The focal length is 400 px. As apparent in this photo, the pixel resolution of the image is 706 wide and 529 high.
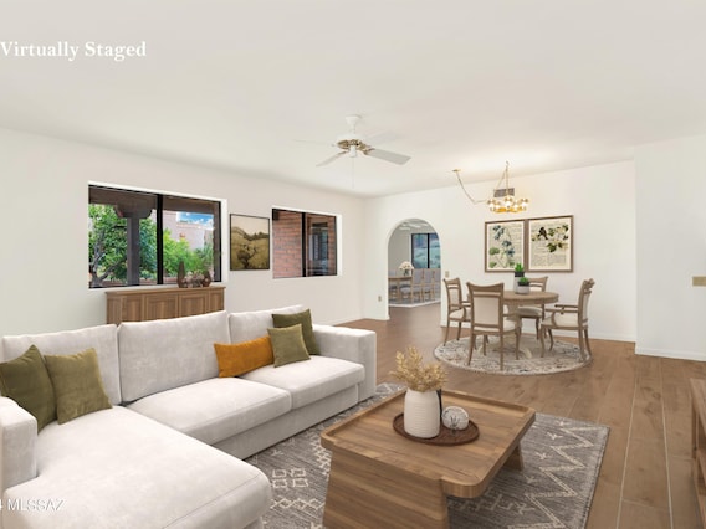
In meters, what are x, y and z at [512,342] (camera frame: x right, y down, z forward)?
(2.32, 1.13, 5.81)

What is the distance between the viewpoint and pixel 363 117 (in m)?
3.89

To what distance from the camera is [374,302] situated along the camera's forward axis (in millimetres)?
8568

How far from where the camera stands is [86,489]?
57.3 inches

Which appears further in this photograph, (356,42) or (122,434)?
(356,42)

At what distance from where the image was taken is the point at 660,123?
4.23 m

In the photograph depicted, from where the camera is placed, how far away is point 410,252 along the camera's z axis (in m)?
15.0

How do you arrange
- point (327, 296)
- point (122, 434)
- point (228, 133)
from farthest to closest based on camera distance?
1. point (327, 296)
2. point (228, 133)
3. point (122, 434)

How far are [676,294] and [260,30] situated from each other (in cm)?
539

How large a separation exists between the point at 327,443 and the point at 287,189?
222 inches

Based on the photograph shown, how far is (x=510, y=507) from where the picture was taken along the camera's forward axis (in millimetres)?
2052

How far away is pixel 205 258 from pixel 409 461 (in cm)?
495

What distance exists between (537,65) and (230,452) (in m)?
3.37

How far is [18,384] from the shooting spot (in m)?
1.96

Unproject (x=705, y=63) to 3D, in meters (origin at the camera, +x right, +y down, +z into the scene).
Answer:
(2.61, -1.49, 2.96)

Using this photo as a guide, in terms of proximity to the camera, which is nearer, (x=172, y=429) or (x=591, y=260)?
(x=172, y=429)

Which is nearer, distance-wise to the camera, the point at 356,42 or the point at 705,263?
the point at 356,42

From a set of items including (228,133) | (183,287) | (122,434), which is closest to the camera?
(122,434)

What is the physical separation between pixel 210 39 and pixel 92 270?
142 inches

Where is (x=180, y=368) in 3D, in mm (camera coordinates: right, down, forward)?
(-1197, 722, 2796)

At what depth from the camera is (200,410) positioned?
234 cm

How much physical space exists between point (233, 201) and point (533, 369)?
476cm

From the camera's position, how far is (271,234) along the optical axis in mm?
6782
